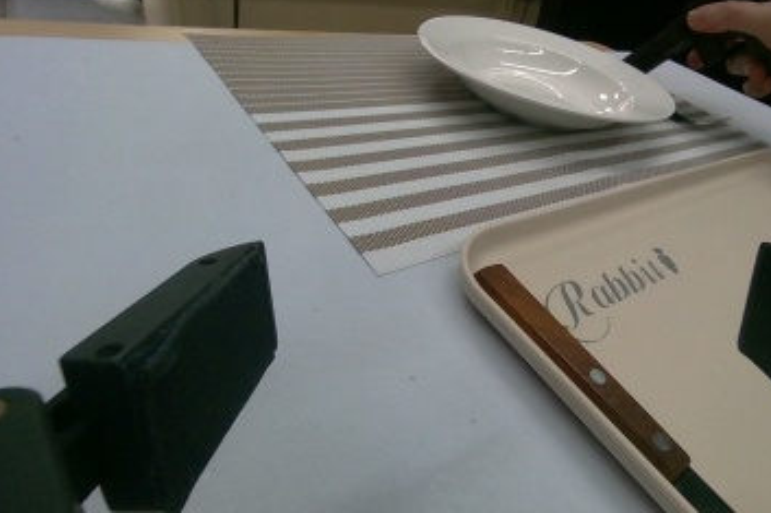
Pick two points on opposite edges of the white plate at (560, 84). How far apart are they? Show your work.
Actual size ≈ 18.9 cm
Edges: (420, 38), (663, 119)
Apparent size = √((663 - 420)² + (119 - 38)²) = 256 px
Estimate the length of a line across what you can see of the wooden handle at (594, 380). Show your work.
Actual size ≈ 9.6 cm
Edges: (485, 268), (683, 472)
Apparent size = √((683 - 485)² + (472 - 268)²) = 284 px
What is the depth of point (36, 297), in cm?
15.5
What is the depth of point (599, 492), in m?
0.145
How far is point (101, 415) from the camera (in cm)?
5.4
